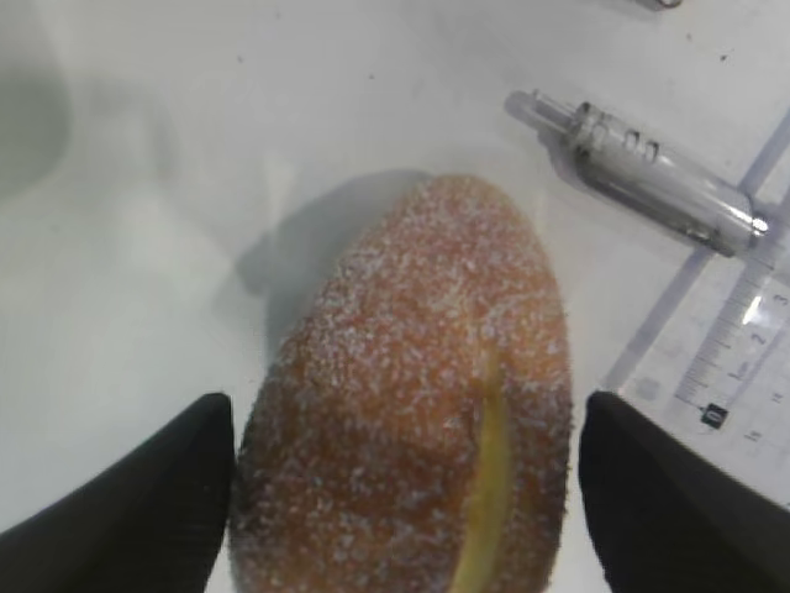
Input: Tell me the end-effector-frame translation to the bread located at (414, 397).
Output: 0.1 centimeters right, 2.0 centimeters up, 1.7 centimeters back.
